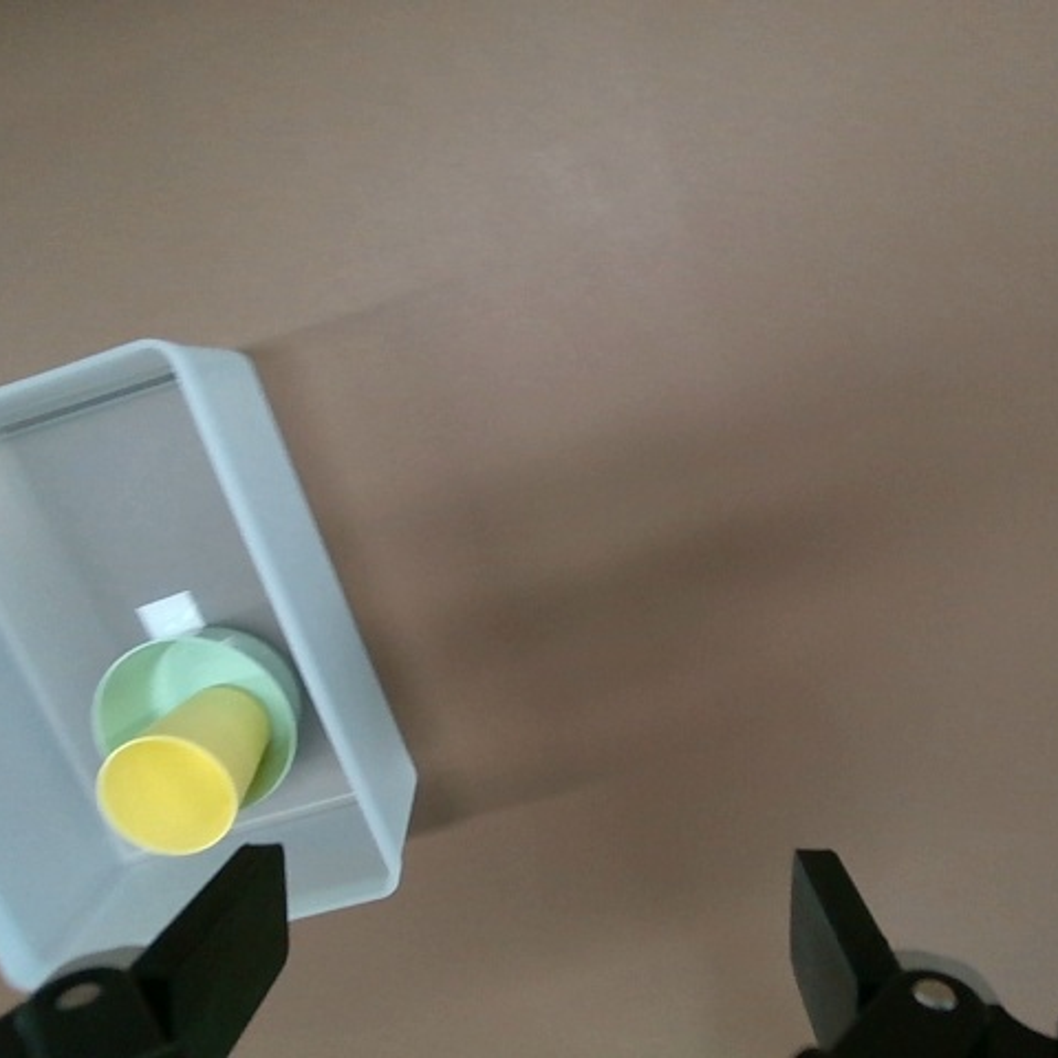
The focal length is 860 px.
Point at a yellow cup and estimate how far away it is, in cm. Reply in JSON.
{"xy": [173, 787], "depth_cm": 44.7}
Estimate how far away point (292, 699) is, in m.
0.535
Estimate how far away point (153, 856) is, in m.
0.587
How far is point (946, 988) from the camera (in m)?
0.102
